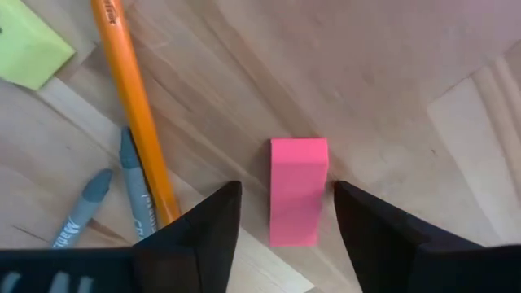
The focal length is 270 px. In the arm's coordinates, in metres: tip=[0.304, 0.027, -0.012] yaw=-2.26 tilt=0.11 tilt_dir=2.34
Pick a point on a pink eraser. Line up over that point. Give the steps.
Pink eraser: pixel (298, 203)
Spot straight below the gripper: (290, 192)
Gap right in the picture ≈ 0.003 m
Gap up in the picture ≈ -0.002 m
Picture right, in the arm's axes = (cos(yaw), sin(yaw)) = (cos(-2.26), sin(-2.26)) = (-0.636, -0.772)
Picture up, in the arm's axes = (-sin(yaw), cos(yaw)) = (0.772, -0.636)
Move = gap right × picture right + gap up × picture up = 0.003 × (-0.636, -0.772) + (-0.002) × (0.772, -0.636) = (-0.003, -0.001) m
Target = tip + move = (0.304, 0.027) + (-0.003, -0.001) = (0.301, 0.026) m
Distance to move = √((-0.003)² + (-0.001)²) = 0.003 m
Lined up before the move (within 0.02 m)? 0.003 < 0.02, so yes
